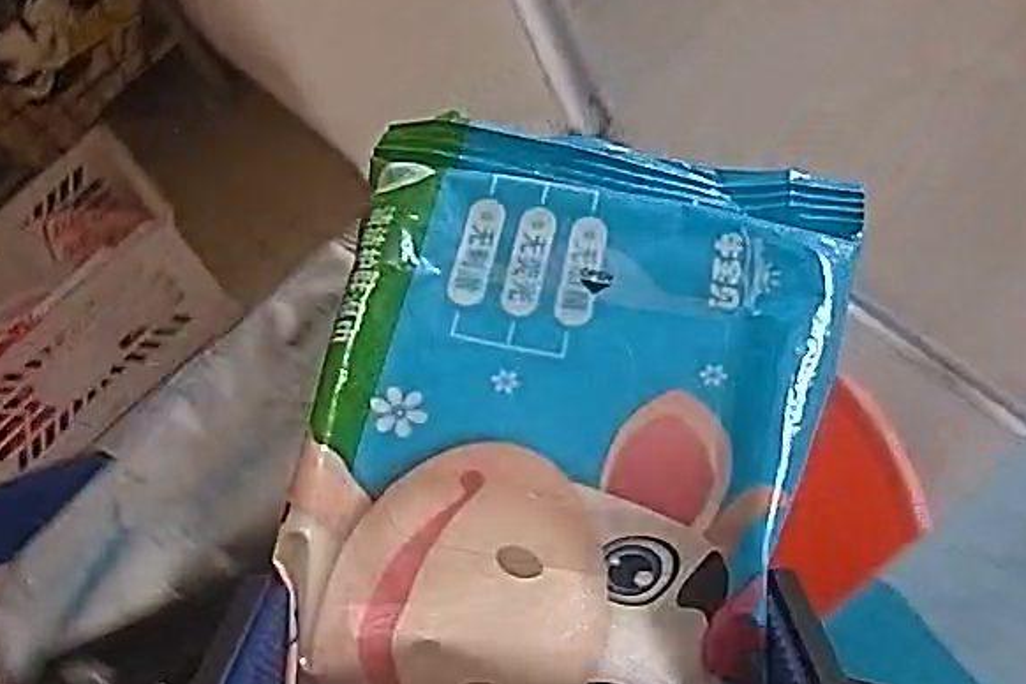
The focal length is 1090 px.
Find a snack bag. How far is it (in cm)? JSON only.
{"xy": [579, 365], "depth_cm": 12.6}
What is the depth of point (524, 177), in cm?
13.5
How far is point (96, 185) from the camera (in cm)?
116.0
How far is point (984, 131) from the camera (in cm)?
98.3
